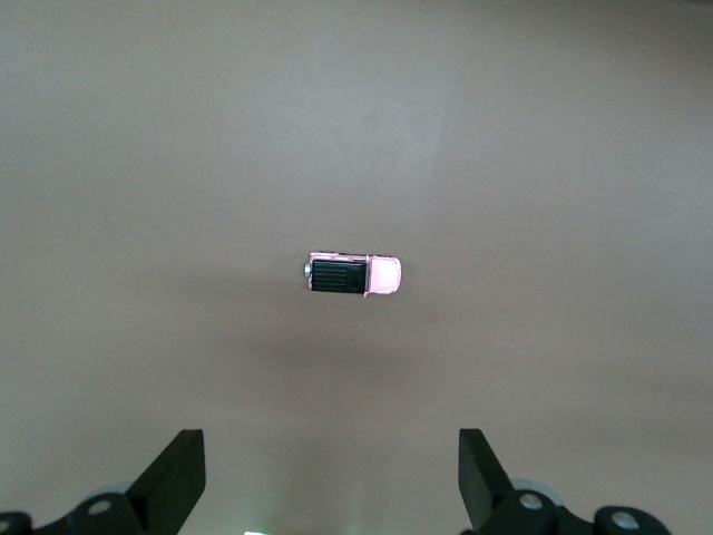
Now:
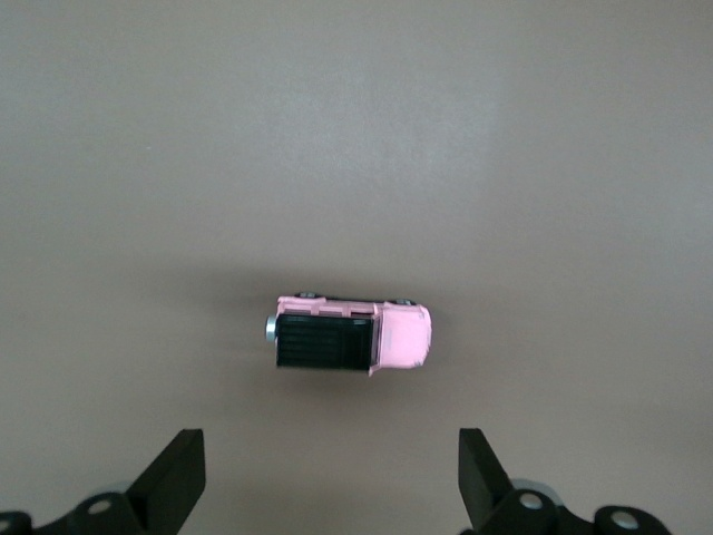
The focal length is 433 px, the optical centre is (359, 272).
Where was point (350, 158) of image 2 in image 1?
[352, 170]
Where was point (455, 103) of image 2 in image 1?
[414, 136]
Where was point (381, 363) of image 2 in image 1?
[371, 290]
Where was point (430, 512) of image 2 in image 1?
[403, 388]
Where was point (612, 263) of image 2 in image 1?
[511, 232]
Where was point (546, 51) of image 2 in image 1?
[468, 106]
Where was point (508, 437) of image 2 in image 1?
[450, 340]
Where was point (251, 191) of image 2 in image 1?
[294, 189]
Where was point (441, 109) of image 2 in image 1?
[406, 140]
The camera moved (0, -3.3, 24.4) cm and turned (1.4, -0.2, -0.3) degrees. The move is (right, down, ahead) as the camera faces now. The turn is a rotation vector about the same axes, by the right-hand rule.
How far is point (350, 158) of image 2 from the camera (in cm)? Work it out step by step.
Same point in image 1: (352, 170)
Lens distortion: small
Corrected for the turn = (352, 170) rotated by (-1.4, 0.2, 0.3) degrees = (354, 181)
Parallax in y = 181 − 158 = 23 px
Pixels from centre = 181 − 272 = -91 px
Depth = (focal length × move down − pixels from centre × move ahead) / parallax = (433 × (-3.3) − (-91) × 24.4) / 23 = (-1428.9 − (-2220.4)) / 23 = 791.5 / 23 = 34.4 cm
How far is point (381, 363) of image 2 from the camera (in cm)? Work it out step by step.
Same point in image 1: (371, 290)
Lens distortion: small
Corrected for the turn = (371, 290) rotated by (-1.4, 0.2, 0.3) degrees = (372, 301)
Parallax in y = 301 − 363 = -62 px
Pixels from centre = 301 − 272 = 29 px
Depth = (focal length × move down − pixels from centre × move ahead) / parallax = (433 × (-3.3) − 29 × 24.4) / (-62) = (-1428.9 − 707.6) / (-62) = -2136.5 / (-62) = 34.5 cm
